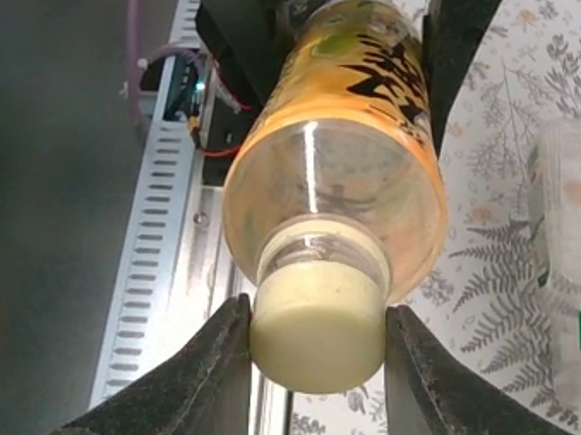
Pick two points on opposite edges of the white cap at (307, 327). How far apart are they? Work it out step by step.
Real span ≈ 2.7 cm
Edge pixels: (251, 327), (384, 327)
Span in the image = 384 - 251 = 133 px
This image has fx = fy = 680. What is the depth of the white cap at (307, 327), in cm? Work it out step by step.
Depth = focal length · real span / span in the image = 680 · 2.7 / 133 = 13.8 cm
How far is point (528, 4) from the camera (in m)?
0.63
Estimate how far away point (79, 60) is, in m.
0.58
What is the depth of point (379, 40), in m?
0.22
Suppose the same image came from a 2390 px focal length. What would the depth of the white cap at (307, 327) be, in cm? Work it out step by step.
Depth = focal length · real span / span in the image = 2390 · 2.7 / 133 = 48.5 cm
